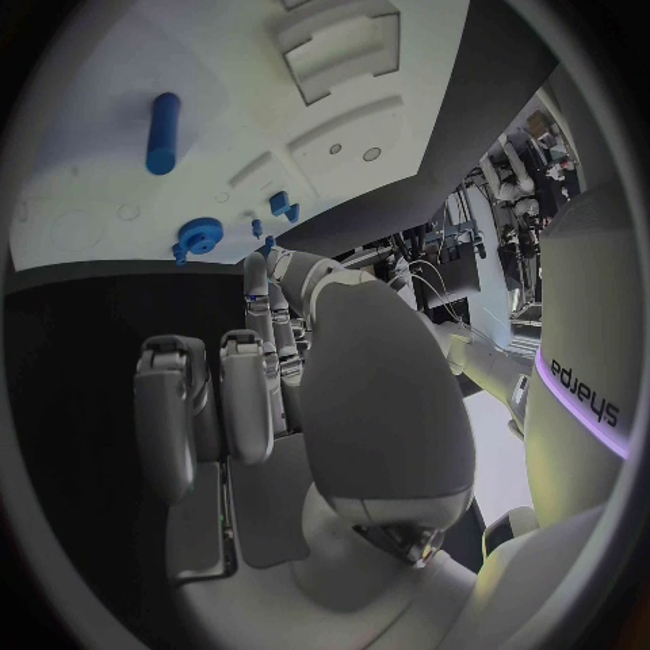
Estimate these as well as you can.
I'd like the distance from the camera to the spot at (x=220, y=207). 18.0 centimetres.
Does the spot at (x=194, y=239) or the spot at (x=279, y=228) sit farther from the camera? The spot at (x=279, y=228).
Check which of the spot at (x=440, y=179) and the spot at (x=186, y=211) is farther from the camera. The spot at (x=440, y=179).
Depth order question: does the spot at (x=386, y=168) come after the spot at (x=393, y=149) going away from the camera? Yes.
